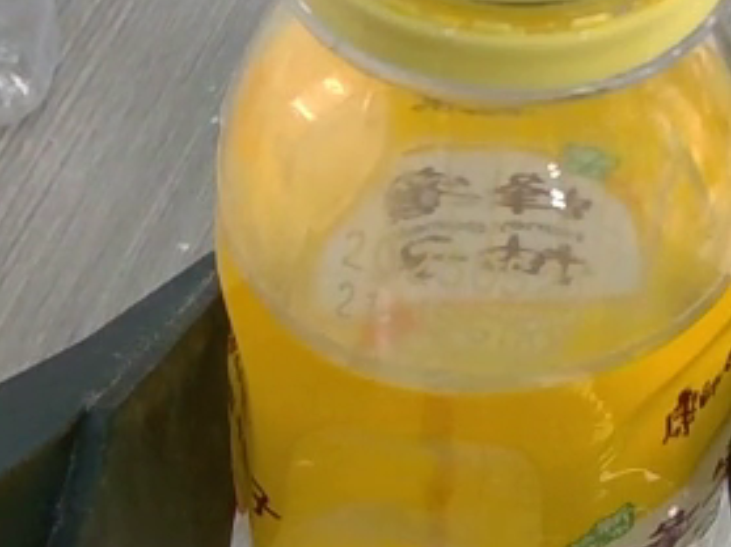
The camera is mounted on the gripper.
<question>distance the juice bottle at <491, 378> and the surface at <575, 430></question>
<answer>0.011 m.</answer>
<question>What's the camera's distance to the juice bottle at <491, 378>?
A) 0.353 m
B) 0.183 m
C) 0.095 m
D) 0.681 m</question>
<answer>C)</answer>
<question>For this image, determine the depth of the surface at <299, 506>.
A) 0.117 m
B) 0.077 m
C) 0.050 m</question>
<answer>A)</answer>
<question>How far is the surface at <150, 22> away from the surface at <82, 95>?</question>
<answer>0.034 m.</answer>
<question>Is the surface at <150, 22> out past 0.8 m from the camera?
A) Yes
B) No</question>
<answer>B)</answer>
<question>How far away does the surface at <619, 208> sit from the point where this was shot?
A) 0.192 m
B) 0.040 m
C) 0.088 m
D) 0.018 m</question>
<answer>C)</answer>
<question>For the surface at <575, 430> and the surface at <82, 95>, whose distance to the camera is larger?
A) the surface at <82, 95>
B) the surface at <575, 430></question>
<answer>A)</answer>
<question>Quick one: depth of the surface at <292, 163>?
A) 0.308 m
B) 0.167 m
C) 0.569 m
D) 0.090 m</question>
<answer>D)</answer>
